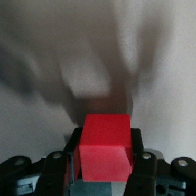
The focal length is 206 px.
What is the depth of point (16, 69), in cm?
14.1
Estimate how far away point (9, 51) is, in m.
0.134
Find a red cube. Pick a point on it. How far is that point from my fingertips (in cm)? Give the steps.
Where the fingertips would meet: at (107, 148), depth ≈ 16.4 cm
Red cube: at (104, 146), depth ≈ 13.2 cm
Forward = object depth − fingertip depth = 13.2 − 16.4 = -3.2 cm
Right of the fingertips ≈ 0.1 cm
Down from the fingertips ≈ -1.4 cm
Distance = √(forward² + right² + down²) = √((-3.2)² + 0.1² + (-1.4)²) = 3.5 cm
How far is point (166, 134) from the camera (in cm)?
18.5
